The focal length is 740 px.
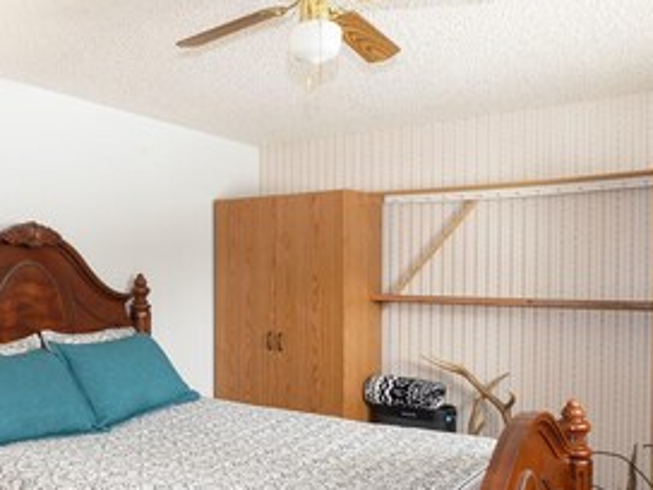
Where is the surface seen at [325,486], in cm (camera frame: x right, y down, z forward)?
(-1, 76, 228)

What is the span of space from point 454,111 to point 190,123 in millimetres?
1585

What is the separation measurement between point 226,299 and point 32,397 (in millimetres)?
2204

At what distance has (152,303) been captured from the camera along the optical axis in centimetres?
439

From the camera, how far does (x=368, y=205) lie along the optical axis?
4.81 m

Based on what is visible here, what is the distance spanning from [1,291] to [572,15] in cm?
268

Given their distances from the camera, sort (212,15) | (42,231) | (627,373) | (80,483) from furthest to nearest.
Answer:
(627,373)
(42,231)
(212,15)
(80,483)

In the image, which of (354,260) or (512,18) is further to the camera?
(354,260)

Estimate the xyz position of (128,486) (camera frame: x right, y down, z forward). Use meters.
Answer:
(-0.62, 0.76, 2.19)

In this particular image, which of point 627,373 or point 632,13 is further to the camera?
point 627,373

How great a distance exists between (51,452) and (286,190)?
317 cm

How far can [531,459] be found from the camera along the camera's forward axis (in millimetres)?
2177

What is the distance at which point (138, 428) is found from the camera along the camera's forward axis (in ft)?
9.91

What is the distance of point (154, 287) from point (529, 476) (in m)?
2.83

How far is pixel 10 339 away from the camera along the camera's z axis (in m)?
3.32

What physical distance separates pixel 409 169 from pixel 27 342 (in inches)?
107

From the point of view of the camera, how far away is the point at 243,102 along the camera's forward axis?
4.18 metres

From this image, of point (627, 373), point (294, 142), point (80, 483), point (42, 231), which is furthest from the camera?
point (294, 142)

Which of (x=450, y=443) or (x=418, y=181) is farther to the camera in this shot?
(x=418, y=181)

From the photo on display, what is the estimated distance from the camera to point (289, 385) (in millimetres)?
4609

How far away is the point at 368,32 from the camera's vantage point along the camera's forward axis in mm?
2404

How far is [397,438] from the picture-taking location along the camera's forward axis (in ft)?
9.86

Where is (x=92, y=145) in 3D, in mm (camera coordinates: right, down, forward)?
(-1309, -551, 4017)
